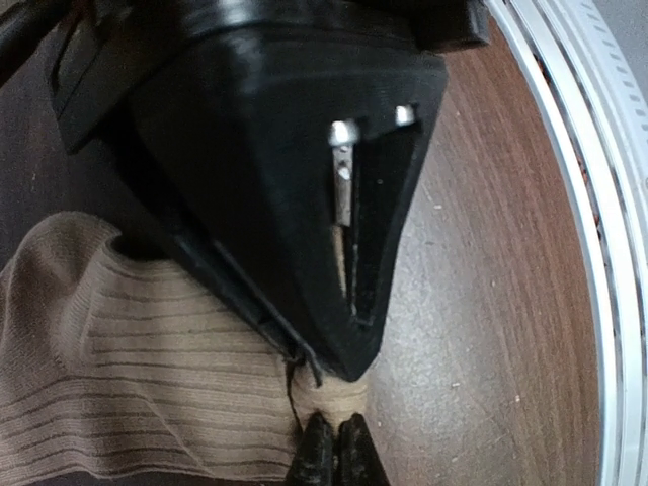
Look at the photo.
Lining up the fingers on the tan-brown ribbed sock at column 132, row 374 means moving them sixty-four millimetres to the left and sixteen millimetres up.
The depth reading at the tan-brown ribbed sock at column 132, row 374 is eighty-nine millimetres.
